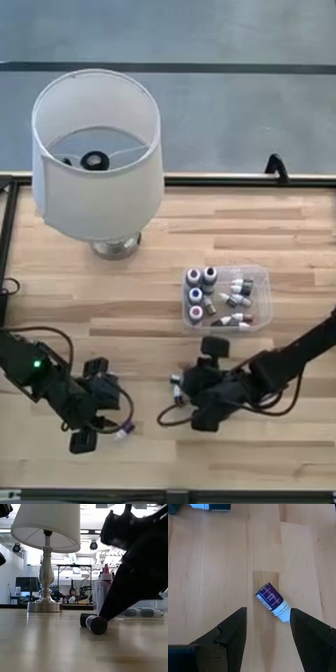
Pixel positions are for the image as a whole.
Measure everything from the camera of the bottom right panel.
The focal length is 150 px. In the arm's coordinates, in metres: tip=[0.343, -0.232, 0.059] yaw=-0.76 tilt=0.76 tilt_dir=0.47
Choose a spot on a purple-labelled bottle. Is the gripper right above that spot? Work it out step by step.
Purple-labelled bottle: pixel (271, 599)
Where the gripper would land: (254, 624)
Gap right in the image ≈ 0.011 m
Gap up in the image ≈ 0.020 m
Image right, in the arm's axes = (cos(yaw), sin(yaw)) = (cos(-0.76), sin(-0.76)) = (0.725, -0.689)
Image up, in the arm's axes = (-sin(yaw), cos(yaw)) = (0.689, 0.725)
Move = gap right × image right + gap up × image up = 0.011 × (0.725, -0.689) + 0.020 × (0.689, 0.725) = (0.022, 0.007) m
Goal = tip + move = (0.343, -0.232) + (0.022, 0.007) = (0.365, -0.225) m
Distance to move = √(0.022² + 0.007²) = 0.023 m
Lined up (within 0.02 m)? 0.023 ≥ 0.02, so no
